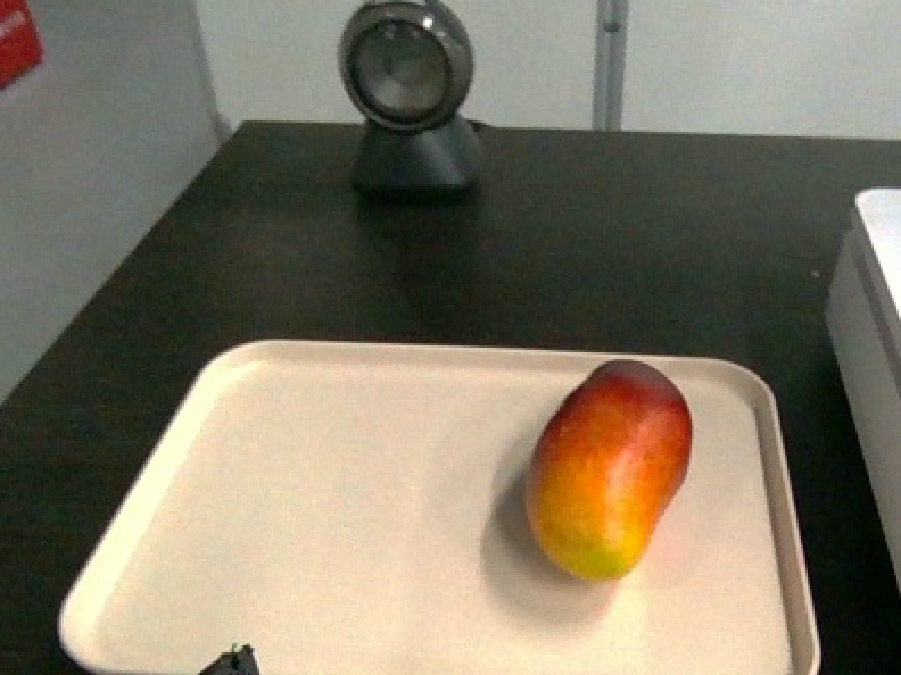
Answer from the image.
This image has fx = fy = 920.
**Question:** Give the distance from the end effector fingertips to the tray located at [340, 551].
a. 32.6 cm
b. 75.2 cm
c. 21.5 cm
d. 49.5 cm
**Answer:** a

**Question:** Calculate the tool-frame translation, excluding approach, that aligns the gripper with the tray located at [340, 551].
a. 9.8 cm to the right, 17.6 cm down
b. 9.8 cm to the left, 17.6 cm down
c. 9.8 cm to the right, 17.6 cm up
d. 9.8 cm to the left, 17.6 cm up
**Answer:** b

